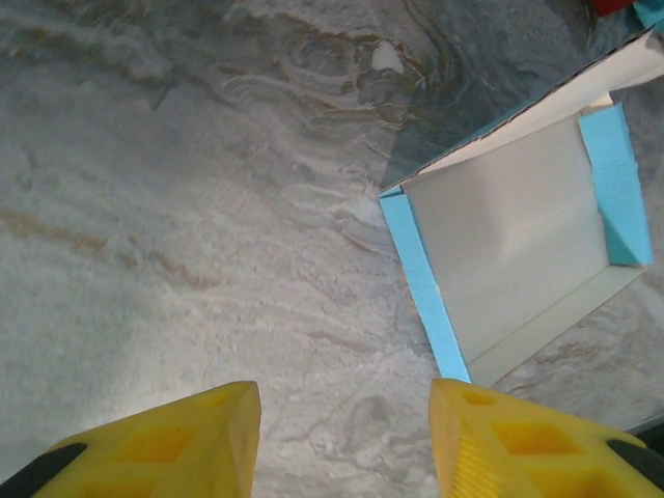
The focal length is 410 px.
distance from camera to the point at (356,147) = 9.3 inches.
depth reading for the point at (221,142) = 8.0 inches.
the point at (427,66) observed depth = 10.0 inches.
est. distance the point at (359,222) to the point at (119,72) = 5.6 inches.
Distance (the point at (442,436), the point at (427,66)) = 9.2 inches.
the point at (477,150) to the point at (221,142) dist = 6.0 inches.
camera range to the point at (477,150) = 9.9 inches.
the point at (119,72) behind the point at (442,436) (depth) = 4.0 inches.
